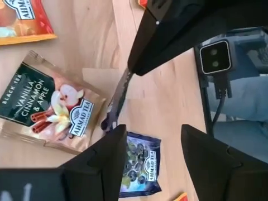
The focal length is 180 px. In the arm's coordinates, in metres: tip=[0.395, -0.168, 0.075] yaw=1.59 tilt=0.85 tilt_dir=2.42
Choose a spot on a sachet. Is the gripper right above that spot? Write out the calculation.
Sachet: pixel (117, 103)
Where the gripper would land: (97, 138)
Gap right in the image ~ -0.014 m (measured in the arm's xy plane; from this camera angle, the point appears right of the landing spot)
Gap up in the image ~ 0.020 m
Image right, in the arm's axes = (cos(yaw), sin(yaw)) = (cos(1.59), sin(1.59)) = (-0.019, 1.000)
Image up, in the arm's axes = (-sin(yaw), cos(yaw)) = (-1.000, -0.019)
Move = gap right * image right + gap up * image up = -0.014 * (-0.019, 1.000) + 0.020 * (-1.000, -0.019) = (-0.020, -0.014) m
New position = tip + move = (0.395, -0.168) + (-0.020, -0.014) = (0.375, -0.182) m
Distance to move = sqrt((-0.020)**2 + (-0.014)**2) = 0.024 m
Lined up (within 0.02 m)? 0.024 >= 0.02, so no
